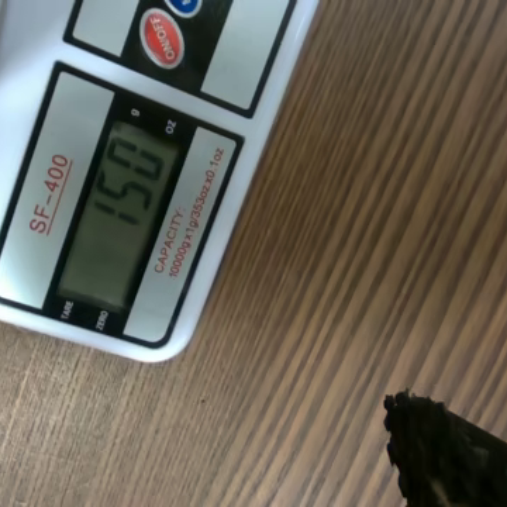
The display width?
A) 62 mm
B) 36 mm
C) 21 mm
C)
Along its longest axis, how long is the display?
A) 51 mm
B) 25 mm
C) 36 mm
A)
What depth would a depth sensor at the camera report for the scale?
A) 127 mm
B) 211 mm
A)
